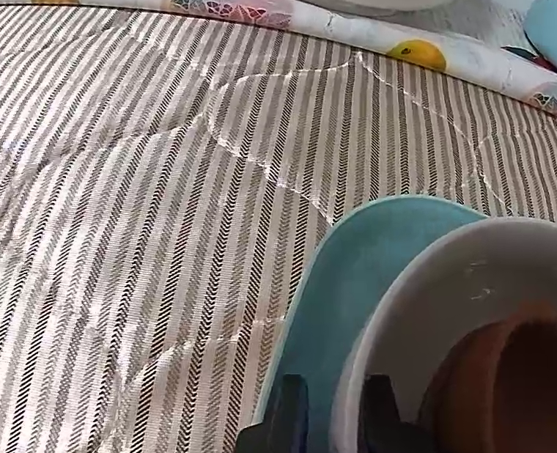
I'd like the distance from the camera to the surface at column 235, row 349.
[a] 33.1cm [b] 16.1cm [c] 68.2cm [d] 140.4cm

b

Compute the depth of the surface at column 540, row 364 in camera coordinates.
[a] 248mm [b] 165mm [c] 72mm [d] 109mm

d

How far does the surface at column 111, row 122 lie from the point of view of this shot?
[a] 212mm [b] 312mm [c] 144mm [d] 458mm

a

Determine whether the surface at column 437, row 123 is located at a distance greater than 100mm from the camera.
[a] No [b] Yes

b

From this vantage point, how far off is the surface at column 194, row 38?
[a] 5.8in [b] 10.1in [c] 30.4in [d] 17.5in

b

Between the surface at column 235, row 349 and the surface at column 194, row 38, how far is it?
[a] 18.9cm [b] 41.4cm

a

